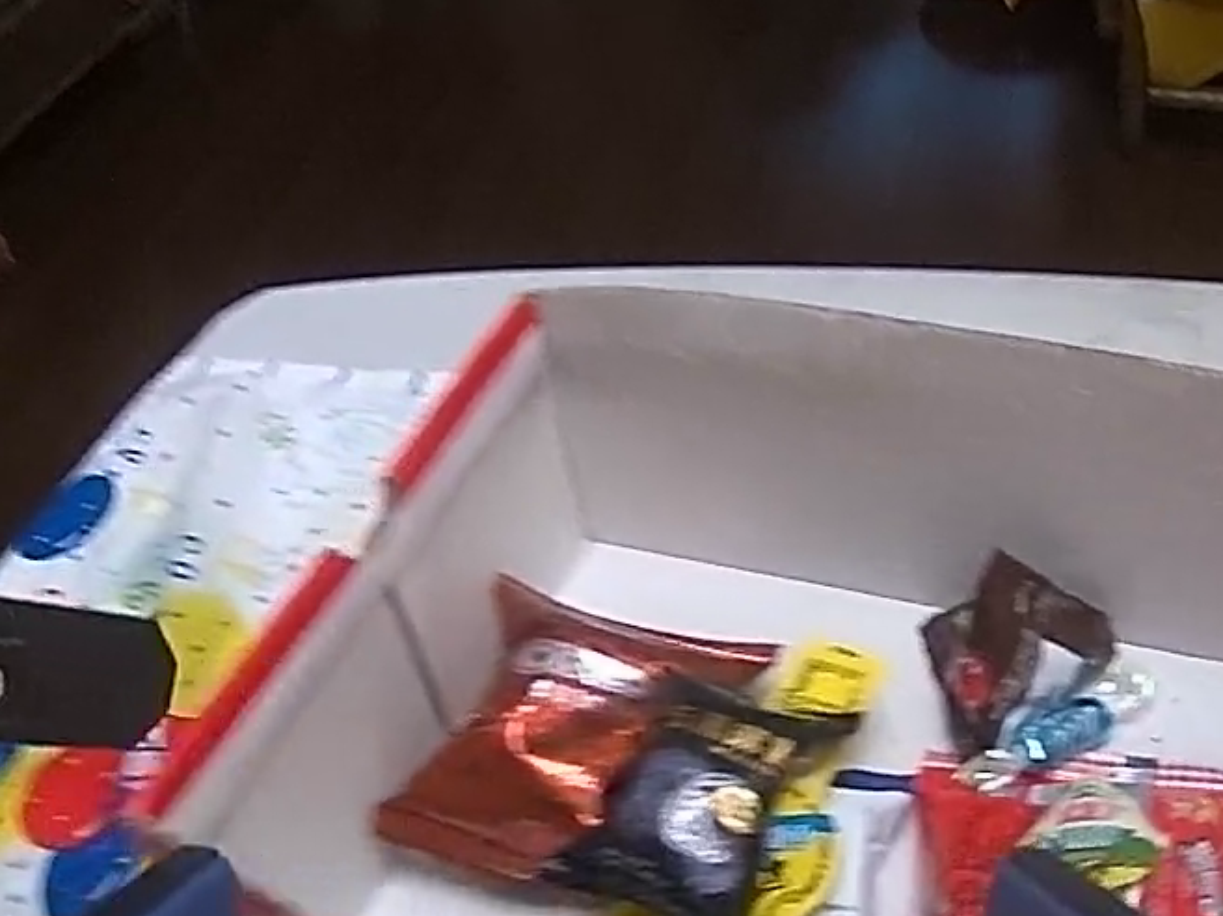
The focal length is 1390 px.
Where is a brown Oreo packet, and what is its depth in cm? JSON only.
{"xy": [529, 769], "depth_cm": 37.3}
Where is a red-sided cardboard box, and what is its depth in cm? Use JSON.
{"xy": [725, 466], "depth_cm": 44.1}
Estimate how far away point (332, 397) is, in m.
0.587
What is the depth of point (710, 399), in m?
0.426
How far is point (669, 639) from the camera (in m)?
0.401
